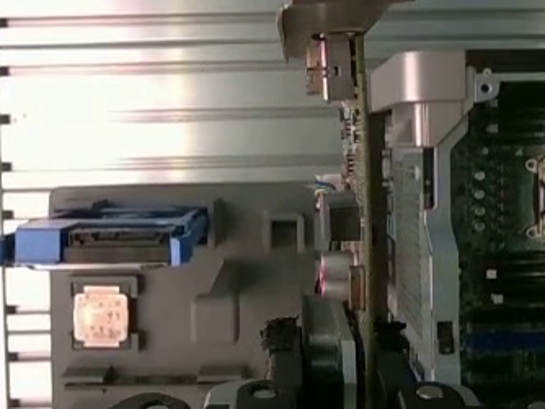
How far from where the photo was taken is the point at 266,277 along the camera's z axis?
1.775 ft

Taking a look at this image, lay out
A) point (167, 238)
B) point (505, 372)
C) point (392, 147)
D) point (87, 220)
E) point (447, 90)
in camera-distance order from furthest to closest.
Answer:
point (505, 372), point (392, 147), point (87, 220), point (167, 238), point (447, 90)

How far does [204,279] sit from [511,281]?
0.821 feet

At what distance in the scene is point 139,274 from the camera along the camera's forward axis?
54.2 centimetres

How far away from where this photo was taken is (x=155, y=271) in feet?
1.776

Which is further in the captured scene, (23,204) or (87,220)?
(23,204)

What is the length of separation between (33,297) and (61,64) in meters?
0.197

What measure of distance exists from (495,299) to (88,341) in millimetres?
328

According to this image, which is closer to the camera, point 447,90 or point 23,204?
point 447,90

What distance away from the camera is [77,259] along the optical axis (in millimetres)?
392

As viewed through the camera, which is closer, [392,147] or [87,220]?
[87,220]

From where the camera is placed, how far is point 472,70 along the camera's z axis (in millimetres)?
361

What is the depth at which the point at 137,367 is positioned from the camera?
1.795 feet

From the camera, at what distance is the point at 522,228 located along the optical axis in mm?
517

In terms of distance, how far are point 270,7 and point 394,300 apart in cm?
25.8

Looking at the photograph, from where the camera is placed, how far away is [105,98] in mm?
535

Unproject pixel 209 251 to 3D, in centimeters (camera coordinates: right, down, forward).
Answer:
(-5.1, 3.8, 53.9)

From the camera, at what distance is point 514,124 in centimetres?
50.6

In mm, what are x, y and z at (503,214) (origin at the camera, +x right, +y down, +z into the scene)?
(187, 8, 515)

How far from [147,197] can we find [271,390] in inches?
17.23

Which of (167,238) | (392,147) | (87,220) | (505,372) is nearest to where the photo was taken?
(167,238)

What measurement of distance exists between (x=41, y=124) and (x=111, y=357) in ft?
0.662

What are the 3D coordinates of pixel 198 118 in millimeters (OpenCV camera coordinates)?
(-61, -72, 534)
